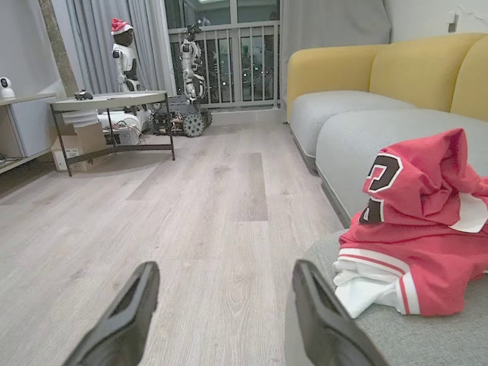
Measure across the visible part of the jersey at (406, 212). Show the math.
Real size ≈ 15.2 cm
Edge pixels: (371, 168), (466, 285)
Size in the image = √((466 − 371)² + (285 − 168)²) = 151 px
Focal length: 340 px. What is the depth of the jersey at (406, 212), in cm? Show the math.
Distance from the camera = focal length × real size / size in the image = 340 × 15.2 / 151 = 34.2 cm
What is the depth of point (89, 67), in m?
3.453
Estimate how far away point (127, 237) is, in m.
1.357
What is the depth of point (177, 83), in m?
3.725
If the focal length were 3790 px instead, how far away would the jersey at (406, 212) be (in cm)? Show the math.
Distance from the camera = focal length × real size / size in the image = 3790 × 15.2 / 151 = 381.5 cm
